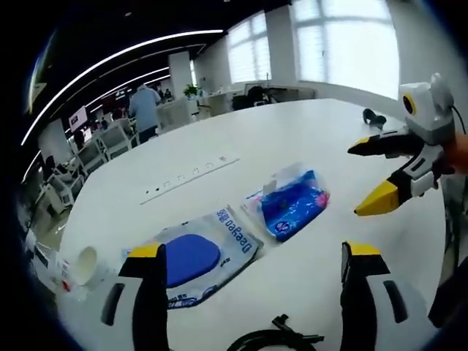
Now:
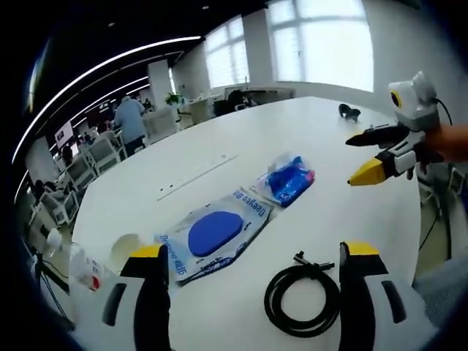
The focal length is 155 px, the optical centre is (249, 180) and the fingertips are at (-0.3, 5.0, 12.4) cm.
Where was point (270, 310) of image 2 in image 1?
out of view
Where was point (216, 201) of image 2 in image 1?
[195, 219]
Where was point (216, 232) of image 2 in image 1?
[186, 261]
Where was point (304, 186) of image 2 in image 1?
[312, 214]
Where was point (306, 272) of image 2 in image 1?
[284, 339]
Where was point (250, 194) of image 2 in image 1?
[237, 218]
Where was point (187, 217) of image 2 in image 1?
[160, 234]
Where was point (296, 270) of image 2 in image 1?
[272, 334]
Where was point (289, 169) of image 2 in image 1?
[297, 187]
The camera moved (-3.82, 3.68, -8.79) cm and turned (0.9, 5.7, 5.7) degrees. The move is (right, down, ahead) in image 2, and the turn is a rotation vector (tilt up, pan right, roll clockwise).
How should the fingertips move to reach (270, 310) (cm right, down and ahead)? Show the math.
Same point in image 1: out of view, so can't triangulate
Depth ≈ 14.8 cm
Right of the camera ≈ 2.8 cm
Down from the camera ≈ 17.1 cm
Offset = (right, down, depth) − fingertips = (2.8, 17.1, 14.8) − (-0.3, 5.0, 12.4) = (3.1, 12.1, 2.4) cm
Between the fingers? no
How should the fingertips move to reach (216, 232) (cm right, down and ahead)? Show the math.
Same point in image 1: (186, 261)
Lens distortion: too large to triangulate
Depth ≈ 26.3 cm
Right of the camera ≈ -5.8 cm
Down from the camera ≈ 9.3 cm
Offset = (right, down, depth) − fingertips = (-5.8, 9.3, 26.3) − (-0.3, 5.0, 12.4) = (-5.5, 4.3, 13.9) cm
Between the fingers? no
